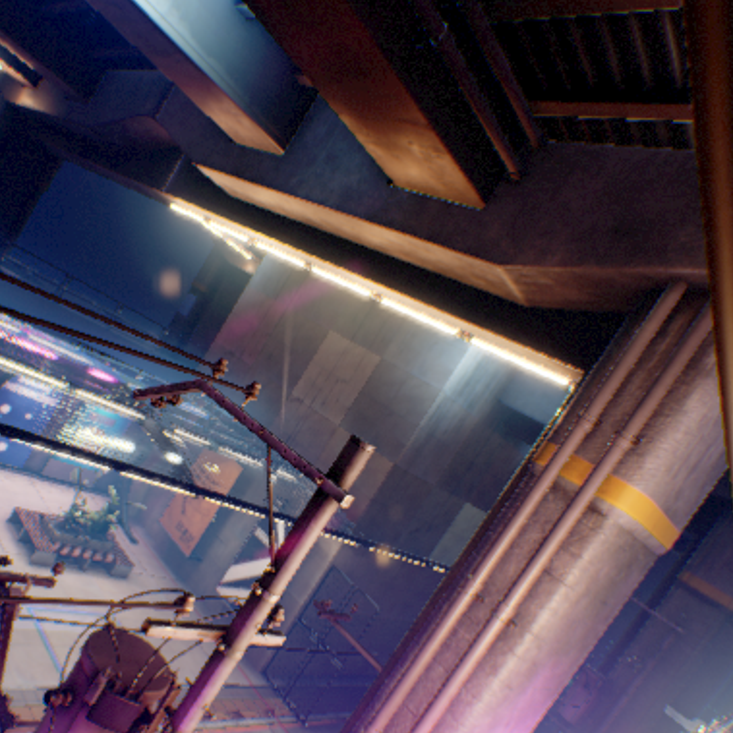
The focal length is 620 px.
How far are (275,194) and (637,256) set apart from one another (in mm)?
7769

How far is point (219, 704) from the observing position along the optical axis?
17650 millimetres

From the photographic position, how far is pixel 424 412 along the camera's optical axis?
21680 mm

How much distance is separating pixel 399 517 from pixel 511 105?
1657cm

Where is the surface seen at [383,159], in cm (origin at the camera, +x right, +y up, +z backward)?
(21, 340, -1105)

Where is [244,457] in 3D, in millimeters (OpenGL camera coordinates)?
(-3788, -2850, -18465)

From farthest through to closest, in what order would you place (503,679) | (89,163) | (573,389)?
(89,163) → (573,389) → (503,679)

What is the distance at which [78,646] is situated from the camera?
52.6ft

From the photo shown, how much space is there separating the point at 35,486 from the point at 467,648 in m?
22.1

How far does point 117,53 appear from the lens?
19404 millimetres

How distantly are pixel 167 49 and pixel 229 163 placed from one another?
10.6ft

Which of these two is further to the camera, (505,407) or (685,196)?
(505,407)

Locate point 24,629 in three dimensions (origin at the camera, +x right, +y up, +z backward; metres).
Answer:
(-9.42, -7.24, -15.30)

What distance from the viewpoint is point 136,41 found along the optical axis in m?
12.6

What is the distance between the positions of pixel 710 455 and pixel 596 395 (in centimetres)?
218

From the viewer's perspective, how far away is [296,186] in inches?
522

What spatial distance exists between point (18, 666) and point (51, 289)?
29917mm

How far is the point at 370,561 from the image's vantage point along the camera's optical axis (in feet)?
75.8

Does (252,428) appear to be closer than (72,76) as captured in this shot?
Yes

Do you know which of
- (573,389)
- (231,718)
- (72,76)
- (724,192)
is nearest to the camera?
(724,192)

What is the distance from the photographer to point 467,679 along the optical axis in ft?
27.2

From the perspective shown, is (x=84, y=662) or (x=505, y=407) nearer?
(x=84, y=662)

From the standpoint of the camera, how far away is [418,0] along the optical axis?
7680mm
